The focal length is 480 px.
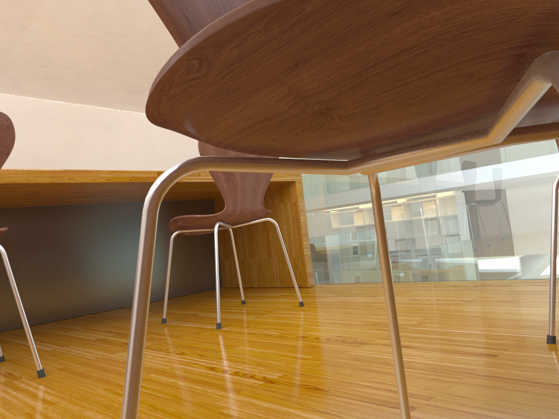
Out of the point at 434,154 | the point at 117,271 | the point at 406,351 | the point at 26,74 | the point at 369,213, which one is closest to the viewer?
the point at 434,154

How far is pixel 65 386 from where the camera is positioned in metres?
1.12

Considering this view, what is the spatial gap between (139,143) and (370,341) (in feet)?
27.4

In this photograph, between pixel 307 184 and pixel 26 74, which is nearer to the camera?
pixel 307 184

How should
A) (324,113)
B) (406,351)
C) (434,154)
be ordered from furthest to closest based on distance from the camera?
(406,351), (434,154), (324,113)

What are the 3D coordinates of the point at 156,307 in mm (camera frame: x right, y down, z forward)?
(-612, 489, 2417)

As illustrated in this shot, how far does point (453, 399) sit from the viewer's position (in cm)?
77

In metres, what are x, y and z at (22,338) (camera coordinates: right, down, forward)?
(-1.02, 0.51, 1.91)

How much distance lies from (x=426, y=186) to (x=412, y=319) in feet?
3.05

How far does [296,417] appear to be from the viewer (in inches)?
30.2

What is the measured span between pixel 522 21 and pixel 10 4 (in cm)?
613

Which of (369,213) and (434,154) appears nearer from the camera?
(434,154)

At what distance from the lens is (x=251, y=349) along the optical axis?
127 cm

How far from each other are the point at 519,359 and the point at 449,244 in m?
1.24

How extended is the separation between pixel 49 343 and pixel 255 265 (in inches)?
50.3

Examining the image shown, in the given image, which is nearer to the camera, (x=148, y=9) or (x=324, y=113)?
(x=324, y=113)

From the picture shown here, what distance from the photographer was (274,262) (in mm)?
2677

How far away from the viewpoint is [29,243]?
228 centimetres

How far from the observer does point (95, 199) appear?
2337 millimetres

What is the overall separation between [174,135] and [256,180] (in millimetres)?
7996

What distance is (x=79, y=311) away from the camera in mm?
2403

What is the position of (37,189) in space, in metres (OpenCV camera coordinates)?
(-0.89, -0.07, 1.79)

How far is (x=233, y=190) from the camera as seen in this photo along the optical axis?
1771 mm
